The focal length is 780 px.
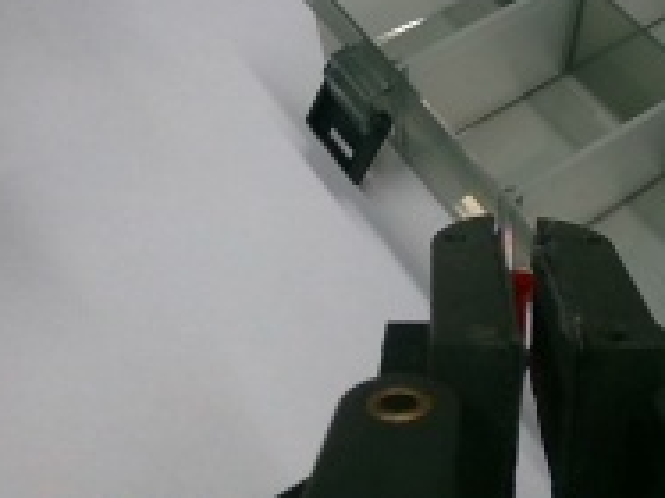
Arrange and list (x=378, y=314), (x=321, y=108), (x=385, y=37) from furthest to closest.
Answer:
(x=385, y=37) → (x=321, y=108) → (x=378, y=314)

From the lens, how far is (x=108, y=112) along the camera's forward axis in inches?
10.17

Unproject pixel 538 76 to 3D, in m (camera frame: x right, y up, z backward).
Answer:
(0.065, 0.054, -0.235)

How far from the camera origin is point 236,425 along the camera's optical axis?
7.86 inches

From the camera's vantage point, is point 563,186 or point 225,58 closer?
point 563,186

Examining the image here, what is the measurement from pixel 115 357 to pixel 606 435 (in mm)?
167

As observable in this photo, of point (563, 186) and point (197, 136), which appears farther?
point (197, 136)

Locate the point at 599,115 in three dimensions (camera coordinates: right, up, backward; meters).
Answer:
(0.084, 0.042, -0.233)

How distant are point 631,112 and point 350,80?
0.278 feet

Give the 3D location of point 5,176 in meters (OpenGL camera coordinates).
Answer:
(-0.097, 0.022, -0.249)

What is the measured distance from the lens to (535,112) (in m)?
0.237

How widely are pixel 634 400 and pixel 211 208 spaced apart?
0.181m

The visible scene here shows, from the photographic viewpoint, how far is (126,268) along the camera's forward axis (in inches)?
8.95

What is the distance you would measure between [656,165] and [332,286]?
97 millimetres

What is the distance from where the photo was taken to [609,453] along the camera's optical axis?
0.069m

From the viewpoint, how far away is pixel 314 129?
0.764ft

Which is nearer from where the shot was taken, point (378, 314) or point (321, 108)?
point (378, 314)

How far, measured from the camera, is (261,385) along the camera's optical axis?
0.204 meters

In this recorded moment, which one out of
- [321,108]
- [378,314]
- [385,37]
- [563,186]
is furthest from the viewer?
[385,37]

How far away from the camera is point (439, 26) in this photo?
259mm

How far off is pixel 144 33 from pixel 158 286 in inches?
3.93

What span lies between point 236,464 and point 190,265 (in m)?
0.059

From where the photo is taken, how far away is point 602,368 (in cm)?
6.4
